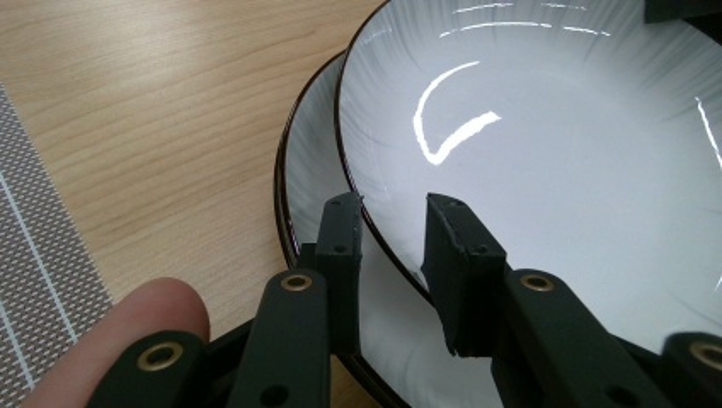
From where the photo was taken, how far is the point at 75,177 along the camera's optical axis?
5.43 inches

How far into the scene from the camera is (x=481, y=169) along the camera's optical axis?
16.8 centimetres

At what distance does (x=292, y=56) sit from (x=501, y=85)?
0.364 feet

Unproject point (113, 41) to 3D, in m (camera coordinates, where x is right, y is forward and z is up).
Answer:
(-0.120, 0.177, 0.079)

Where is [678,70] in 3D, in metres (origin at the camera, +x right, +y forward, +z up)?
(0.151, 0.174, 0.064)

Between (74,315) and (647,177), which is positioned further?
(647,177)

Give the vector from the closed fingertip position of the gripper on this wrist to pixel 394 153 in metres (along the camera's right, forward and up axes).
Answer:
(0.004, 0.040, 0.028)

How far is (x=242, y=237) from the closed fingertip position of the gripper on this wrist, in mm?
61

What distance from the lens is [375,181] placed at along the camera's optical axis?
0.138 m

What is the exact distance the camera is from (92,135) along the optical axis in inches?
5.85

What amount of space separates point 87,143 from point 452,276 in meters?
0.150

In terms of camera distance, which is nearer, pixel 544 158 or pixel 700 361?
pixel 700 361

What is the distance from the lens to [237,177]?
154mm

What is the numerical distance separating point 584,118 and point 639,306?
9.6 centimetres

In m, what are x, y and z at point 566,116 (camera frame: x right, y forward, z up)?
(0.104, 0.186, 0.045)

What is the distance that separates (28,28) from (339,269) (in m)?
0.202

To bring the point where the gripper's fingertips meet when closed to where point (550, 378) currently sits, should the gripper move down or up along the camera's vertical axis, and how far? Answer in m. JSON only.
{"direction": "down", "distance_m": 0.017}

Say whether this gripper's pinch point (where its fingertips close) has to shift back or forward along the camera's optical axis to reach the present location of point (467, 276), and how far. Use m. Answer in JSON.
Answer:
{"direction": "back", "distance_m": 0.041}

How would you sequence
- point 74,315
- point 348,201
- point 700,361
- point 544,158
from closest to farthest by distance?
point 700,361 → point 348,201 → point 74,315 → point 544,158

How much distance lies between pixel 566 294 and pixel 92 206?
152 millimetres

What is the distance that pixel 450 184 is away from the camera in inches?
6.30

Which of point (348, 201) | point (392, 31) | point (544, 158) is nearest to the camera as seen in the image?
point (348, 201)

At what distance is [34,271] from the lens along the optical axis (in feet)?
0.387

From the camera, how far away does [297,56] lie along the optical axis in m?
0.202

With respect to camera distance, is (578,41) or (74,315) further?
(578,41)

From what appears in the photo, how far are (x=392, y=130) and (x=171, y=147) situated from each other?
0.094 meters

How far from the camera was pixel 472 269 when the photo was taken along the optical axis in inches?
2.83
